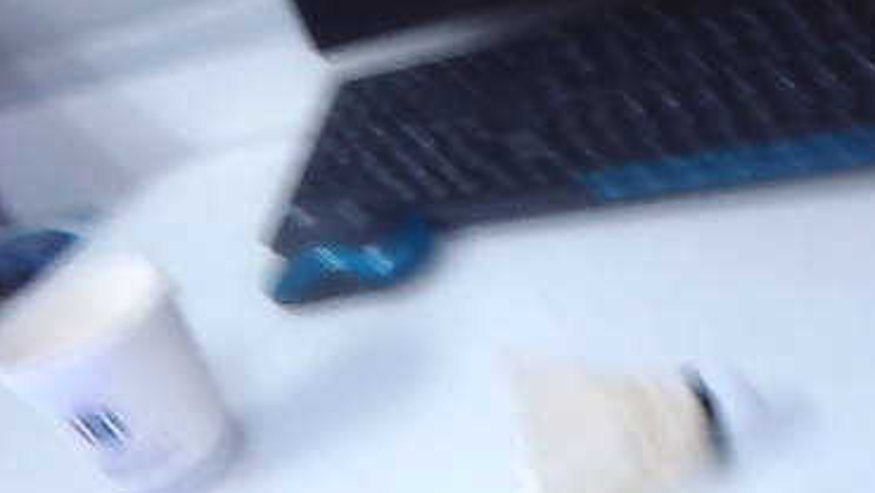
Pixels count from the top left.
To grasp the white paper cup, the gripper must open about 2.3 in.
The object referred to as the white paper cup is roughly 4.2 in long.
